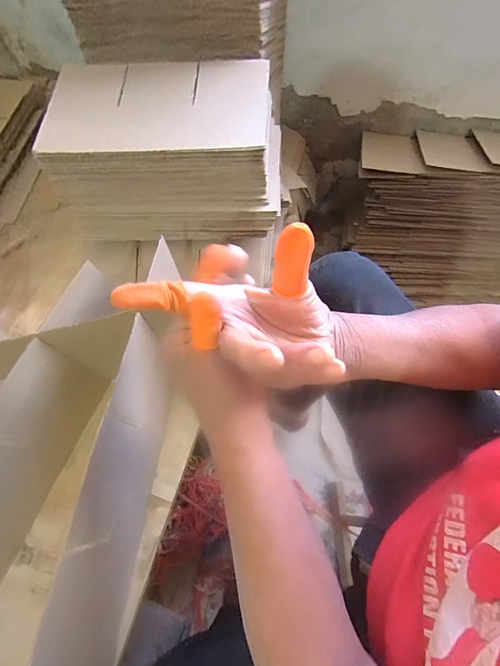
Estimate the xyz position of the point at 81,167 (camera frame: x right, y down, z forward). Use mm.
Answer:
(-258, -252, 497)

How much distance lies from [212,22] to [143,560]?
0.821 meters

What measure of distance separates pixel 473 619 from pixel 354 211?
1073 mm

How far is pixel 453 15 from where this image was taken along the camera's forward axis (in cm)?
61.1

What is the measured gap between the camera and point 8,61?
2.685 feet

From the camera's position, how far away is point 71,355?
0.442 m

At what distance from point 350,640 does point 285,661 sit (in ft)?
0.183

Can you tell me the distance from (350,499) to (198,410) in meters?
0.685

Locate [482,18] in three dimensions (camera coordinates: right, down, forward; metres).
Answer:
(0.430, -0.582, 0.603)

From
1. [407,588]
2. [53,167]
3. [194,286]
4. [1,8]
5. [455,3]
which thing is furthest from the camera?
[1,8]

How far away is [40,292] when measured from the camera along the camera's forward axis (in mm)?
652

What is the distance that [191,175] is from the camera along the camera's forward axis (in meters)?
0.495

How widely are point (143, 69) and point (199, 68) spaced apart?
94mm

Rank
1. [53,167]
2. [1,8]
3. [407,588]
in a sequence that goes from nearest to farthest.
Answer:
[407,588] → [53,167] → [1,8]

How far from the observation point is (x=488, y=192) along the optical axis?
27.14 inches

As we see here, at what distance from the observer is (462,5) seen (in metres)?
0.595

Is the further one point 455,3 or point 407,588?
point 455,3

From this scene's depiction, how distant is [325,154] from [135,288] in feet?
2.985

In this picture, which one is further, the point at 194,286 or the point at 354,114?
the point at 354,114

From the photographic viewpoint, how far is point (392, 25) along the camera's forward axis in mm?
634

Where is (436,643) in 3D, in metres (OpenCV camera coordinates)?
(0.111, 0.185, 0.194)

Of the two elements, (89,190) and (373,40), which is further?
(373,40)

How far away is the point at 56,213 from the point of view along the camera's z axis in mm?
706
